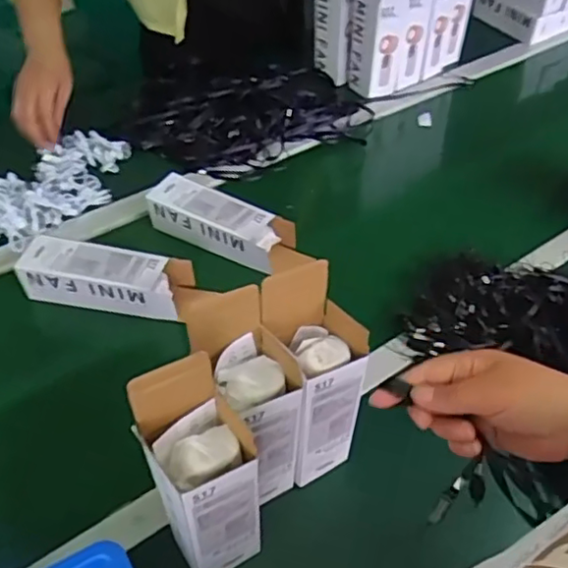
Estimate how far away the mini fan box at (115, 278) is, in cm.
79.6
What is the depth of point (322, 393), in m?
0.553
